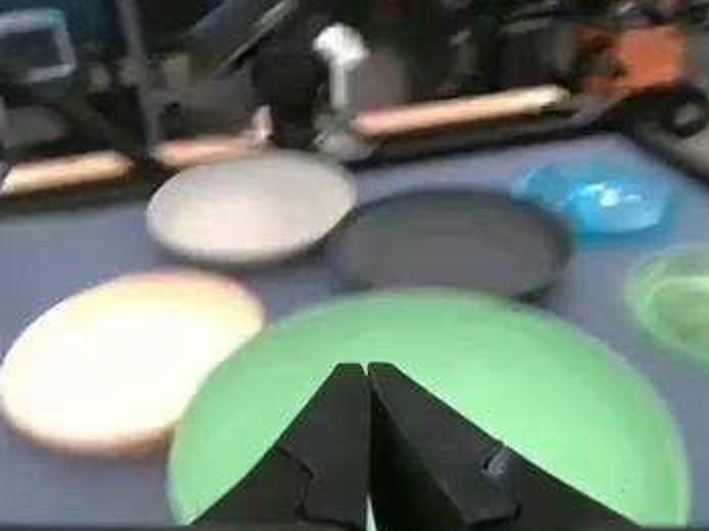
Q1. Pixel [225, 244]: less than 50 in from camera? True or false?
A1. True

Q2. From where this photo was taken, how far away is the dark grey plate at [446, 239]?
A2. Approximately 23.5 in

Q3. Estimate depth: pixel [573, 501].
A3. Approximately 2.5 in

